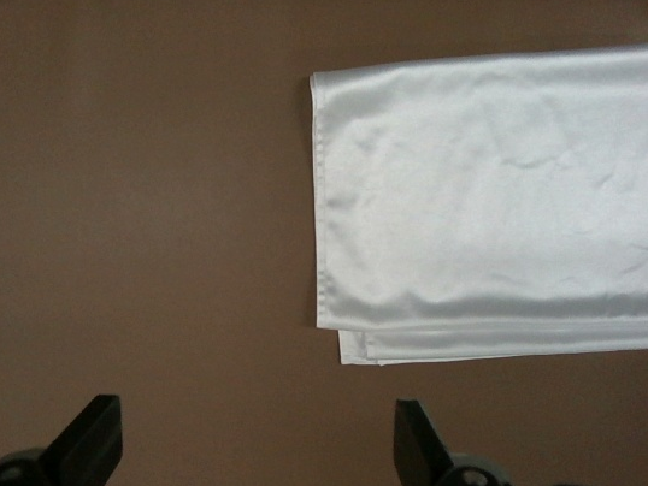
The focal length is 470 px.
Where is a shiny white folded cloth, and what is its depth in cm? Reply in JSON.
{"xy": [500, 203], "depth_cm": 55.8}
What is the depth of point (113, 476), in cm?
59.6
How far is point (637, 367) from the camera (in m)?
0.555
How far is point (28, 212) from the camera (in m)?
0.596
